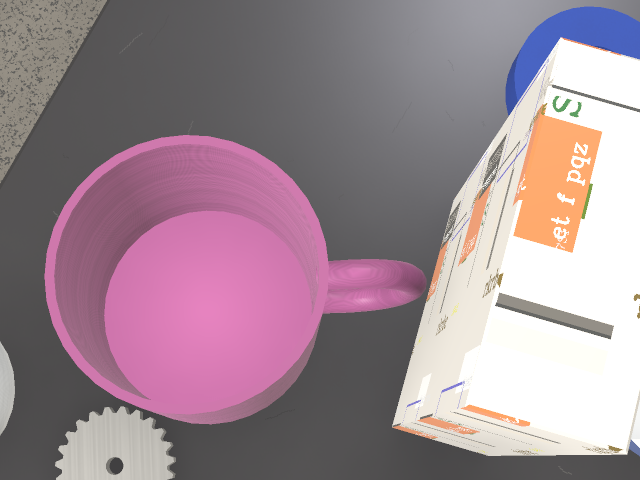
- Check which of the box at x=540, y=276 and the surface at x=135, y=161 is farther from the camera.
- Of the box at x=540, y=276 and the surface at x=135, y=161, the one farther from the camera is the surface at x=135, y=161.
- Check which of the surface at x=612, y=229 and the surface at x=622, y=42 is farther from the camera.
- Of the surface at x=612, y=229 and the surface at x=622, y=42, the one farther from the camera is the surface at x=622, y=42.
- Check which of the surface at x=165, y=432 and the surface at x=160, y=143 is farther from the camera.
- Of the surface at x=165, y=432 and the surface at x=160, y=143, the one farther from the camera is the surface at x=165, y=432.
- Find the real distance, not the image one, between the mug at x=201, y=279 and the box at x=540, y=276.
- As the crow flies, the mug at x=201, y=279 to the box at x=540, y=276 is 0.202 meters.
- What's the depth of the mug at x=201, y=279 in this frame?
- Judging by eye, the mug at x=201, y=279 is 0.438 meters from the camera.
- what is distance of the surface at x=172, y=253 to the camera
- The surface at x=172, y=253 has a depth from the camera of 0.440 meters.
